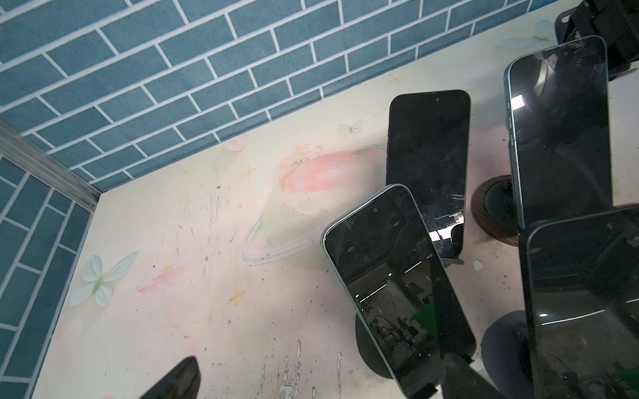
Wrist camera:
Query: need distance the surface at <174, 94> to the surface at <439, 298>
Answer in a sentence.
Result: Measured point to point, the surface at <174, 94> and the surface at <439, 298> are 53.8cm apart.
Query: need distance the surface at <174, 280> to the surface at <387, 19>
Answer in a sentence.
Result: Measured point to point, the surface at <174, 280> and the surface at <387, 19> are 56.6cm apart.
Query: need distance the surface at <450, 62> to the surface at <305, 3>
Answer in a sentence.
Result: Measured point to point, the surface at <450, 62> and the surface at <305, 3> are 28.4cm apart.
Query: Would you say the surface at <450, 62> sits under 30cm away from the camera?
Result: No.
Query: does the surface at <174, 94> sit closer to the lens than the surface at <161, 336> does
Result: No.
